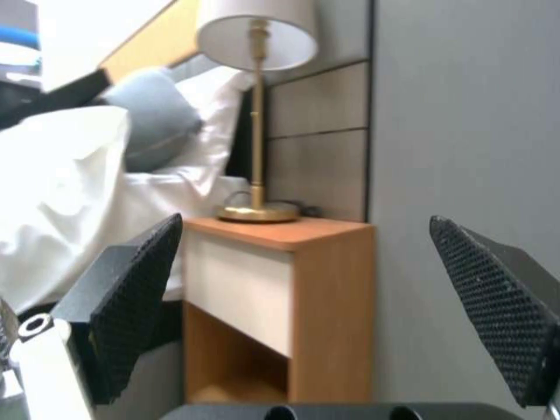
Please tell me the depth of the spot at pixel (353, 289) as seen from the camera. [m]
~0.631 meters
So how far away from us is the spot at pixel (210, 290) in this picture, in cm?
~63.8 centimeters
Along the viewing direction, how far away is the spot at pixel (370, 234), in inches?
~26.5 inches
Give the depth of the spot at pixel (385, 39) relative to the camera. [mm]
~647 millimeters
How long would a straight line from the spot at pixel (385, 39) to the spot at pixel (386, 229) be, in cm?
~33.3 centimeters
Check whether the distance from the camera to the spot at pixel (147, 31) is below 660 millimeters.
No
